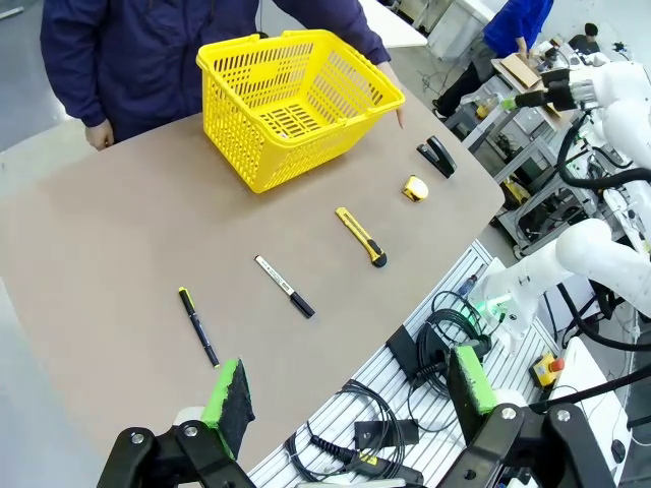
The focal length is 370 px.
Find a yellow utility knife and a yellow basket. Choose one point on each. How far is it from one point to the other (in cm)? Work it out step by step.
Yellow utility knife: pixel (378, 258), depth: about 71.2 cm
Yellow basket: pixel (292, 99), depth: about 83.8 cm
Gap across the image: about 42.1 cm
Depth gap = 83.8 - 71.2 = 12.6 cm
Straight-line distance = sqrt(gap across the image^2 + depth gap^2) = sqrt(42.1^2 + 12.6^2) = 43.9 cm
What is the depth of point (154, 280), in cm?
53.2
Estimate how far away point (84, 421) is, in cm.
39.1
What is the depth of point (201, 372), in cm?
49.7
